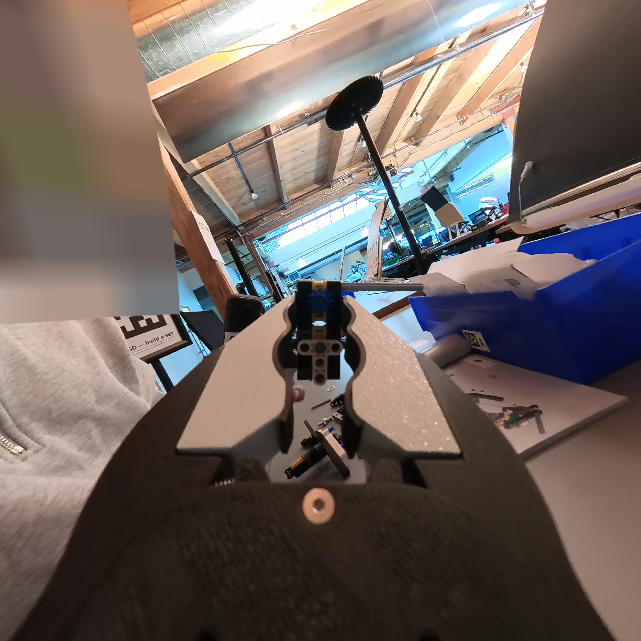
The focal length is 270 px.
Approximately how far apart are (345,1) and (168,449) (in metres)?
3.203

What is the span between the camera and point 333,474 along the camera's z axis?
28.7 centimetres

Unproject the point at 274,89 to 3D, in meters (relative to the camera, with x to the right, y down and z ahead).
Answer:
(-0.384, -1.932, 2.250)

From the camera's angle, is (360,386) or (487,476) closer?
(487,476)

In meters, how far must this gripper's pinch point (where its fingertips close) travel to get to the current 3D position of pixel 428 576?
0.124

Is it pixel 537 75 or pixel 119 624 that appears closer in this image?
pixel 119 624

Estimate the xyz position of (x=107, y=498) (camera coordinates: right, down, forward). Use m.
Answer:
(-0.043, 0.036, 0.054)

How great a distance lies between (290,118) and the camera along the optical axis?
3.726m

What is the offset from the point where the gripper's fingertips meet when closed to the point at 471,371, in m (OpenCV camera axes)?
(0.195, 0.080, 0.195)

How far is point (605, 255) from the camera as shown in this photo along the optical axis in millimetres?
350

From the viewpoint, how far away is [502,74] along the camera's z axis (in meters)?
4.904

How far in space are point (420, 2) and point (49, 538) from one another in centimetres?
362.2

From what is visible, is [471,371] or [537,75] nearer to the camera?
[471,371]

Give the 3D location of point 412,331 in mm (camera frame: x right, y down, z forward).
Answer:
(226, 27, 657)

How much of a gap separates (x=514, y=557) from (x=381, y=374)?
47mm

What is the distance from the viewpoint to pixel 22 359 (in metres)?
0.228

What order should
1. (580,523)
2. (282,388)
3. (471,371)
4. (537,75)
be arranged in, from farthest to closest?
(537,75)
(471,371)
(580,523)
(282,388)

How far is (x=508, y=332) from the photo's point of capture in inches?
11.50

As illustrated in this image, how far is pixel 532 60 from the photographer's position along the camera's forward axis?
441 mm

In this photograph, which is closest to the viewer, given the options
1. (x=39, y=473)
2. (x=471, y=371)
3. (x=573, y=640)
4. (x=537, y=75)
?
(x=573, y=640)

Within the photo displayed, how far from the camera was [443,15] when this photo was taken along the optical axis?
2.325 m

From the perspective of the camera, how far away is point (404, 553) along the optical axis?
0.044 meters

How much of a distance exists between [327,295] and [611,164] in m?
0.402

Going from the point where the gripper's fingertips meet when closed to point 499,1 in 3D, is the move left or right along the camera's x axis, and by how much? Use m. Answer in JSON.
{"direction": "right", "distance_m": 1.598}

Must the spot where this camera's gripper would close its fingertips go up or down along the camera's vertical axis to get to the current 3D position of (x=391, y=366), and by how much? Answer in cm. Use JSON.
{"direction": "down", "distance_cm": 2.9}

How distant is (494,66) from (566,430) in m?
7.177

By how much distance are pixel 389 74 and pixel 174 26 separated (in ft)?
10.805
